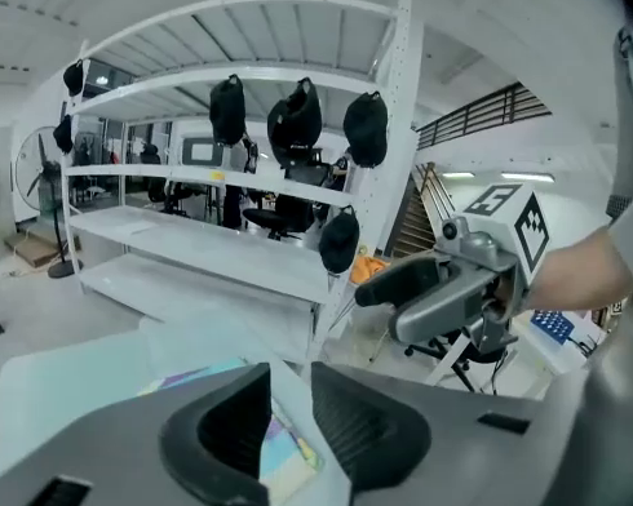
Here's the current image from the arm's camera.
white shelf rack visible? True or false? true
